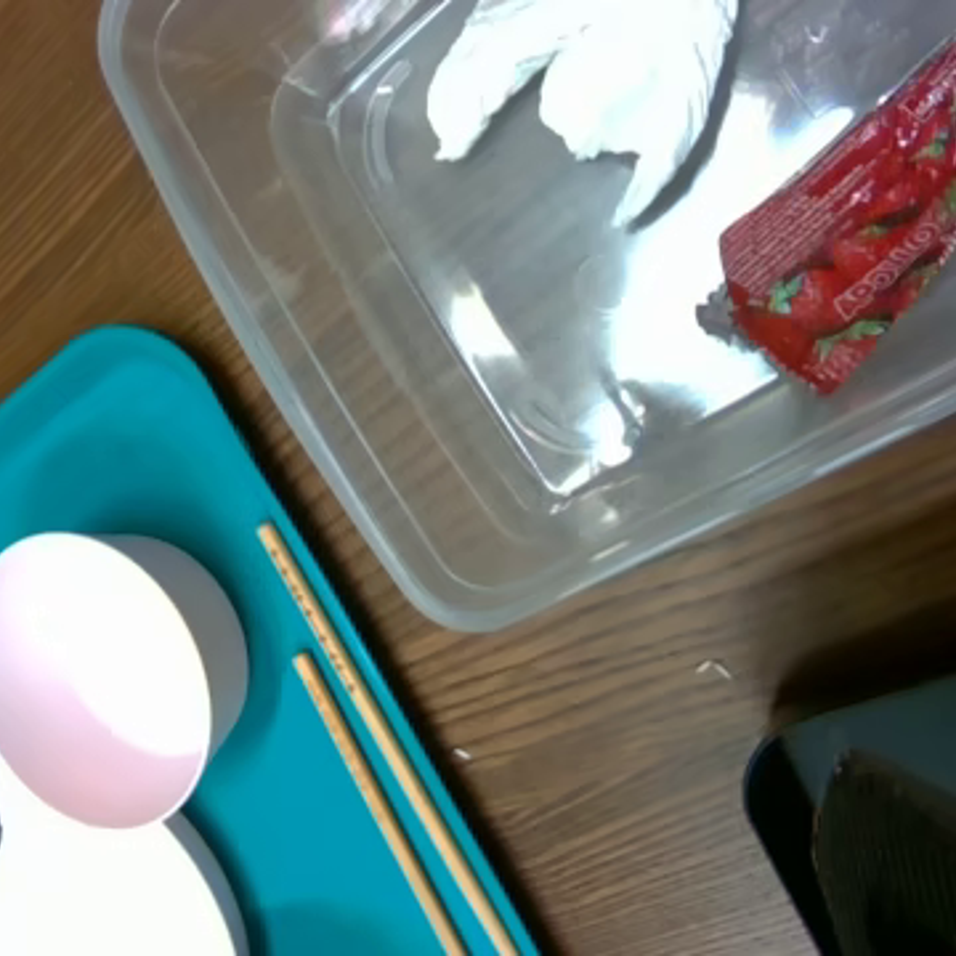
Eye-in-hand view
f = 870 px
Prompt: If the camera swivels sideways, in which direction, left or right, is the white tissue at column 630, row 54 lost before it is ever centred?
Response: left

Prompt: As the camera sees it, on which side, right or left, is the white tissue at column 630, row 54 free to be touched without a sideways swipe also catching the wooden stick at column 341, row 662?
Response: right

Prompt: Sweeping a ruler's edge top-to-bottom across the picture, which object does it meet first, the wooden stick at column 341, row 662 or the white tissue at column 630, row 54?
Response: the white tissue

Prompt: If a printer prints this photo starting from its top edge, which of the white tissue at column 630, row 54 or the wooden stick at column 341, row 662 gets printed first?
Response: the white tissue

